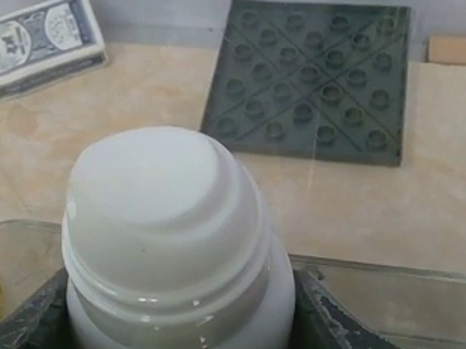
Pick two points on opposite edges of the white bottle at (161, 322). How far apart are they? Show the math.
Actual span ~ 4.0 cm
Edge pixels: (76, 330), (292, 310)
Span in pixels = sqrt((292 - 76)**2 + (330 - 310)**2) = 217 px
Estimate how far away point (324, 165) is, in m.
0.414
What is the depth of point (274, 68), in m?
0.448
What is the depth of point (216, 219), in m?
0.105
